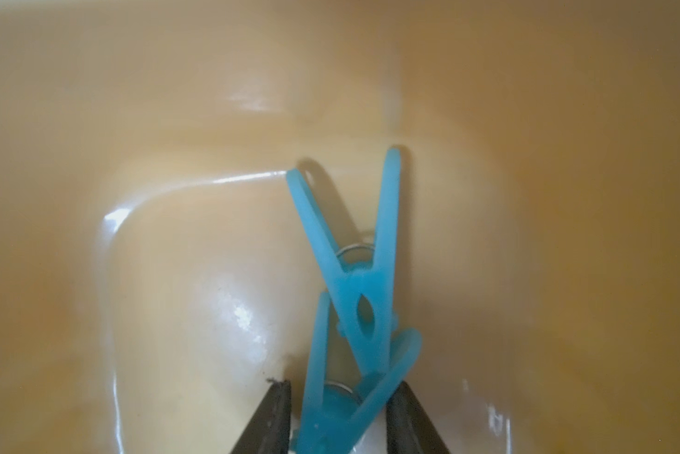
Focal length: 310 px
Prompt: What lateral offset do the fingertips have to make up to be aligned with the teal clothespin located at 329,422? Use a full sentence.
Response: The lateral offset of the teal clothespin located at 329,422 from the gripper fingertips is 3 mm to the left.

Prompt: So how far away from us is the teal clothespin located at 329,422 in this picture? Use a full sentence.
Response: The distance between the camera and the teal clothespin located at 329,422 comes out to 84 mm.

